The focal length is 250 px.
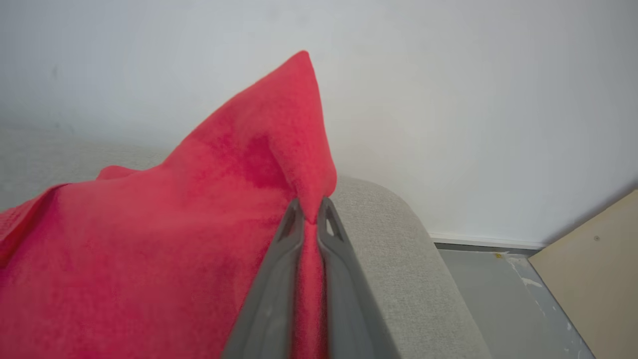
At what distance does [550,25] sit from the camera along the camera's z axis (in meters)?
0.331

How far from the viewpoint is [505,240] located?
708mm

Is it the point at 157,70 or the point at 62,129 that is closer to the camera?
the point at 157,70

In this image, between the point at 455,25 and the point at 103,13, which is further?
the point at 455,25

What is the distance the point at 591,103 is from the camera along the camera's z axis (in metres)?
0.422

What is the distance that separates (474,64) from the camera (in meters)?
0.359

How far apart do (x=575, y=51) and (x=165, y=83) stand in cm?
61.8

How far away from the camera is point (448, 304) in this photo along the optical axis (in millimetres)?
244

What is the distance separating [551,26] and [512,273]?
71.8 cm

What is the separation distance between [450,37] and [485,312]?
0.657 metres

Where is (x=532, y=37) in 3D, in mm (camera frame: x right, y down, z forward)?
(309, -236, 339)

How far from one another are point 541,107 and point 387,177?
0.966 ft

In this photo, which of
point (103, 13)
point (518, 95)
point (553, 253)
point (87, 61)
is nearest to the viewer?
point (103, 13)

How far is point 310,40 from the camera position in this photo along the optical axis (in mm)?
313

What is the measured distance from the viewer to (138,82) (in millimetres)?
318

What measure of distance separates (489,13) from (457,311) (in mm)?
381

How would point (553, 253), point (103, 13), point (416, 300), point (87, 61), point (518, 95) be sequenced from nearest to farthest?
point (416, 300) < point (103, 13) < point (87, 61) < point (518, 95) < point (553, 253)

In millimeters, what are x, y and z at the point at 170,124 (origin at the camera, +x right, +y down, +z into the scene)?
(-228, -112, 364)

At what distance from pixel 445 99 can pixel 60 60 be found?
543mm

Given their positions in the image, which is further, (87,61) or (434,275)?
(87,61)

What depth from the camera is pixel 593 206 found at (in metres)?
0.646

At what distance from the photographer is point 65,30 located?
10.52 inches

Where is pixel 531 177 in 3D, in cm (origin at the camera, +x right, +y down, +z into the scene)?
(47.5, -4.7, 53.6)
